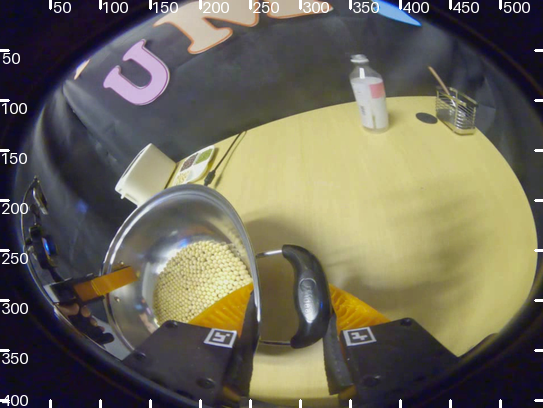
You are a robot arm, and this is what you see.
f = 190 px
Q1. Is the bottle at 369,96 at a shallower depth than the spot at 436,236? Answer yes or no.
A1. no

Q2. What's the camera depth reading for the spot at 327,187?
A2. 29.4cm

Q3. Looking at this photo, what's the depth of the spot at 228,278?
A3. 18.6cm

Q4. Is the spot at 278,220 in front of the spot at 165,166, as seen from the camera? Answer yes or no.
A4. yes

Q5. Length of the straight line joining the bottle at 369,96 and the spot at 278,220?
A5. 30.3cm

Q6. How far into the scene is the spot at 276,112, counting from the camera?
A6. 48.8cm

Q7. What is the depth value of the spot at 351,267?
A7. 20.2cm

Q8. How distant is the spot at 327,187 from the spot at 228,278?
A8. 21.9cm

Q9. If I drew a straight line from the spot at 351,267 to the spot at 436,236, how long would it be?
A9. 13.1cm

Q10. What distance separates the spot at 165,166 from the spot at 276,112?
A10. 46.8cm

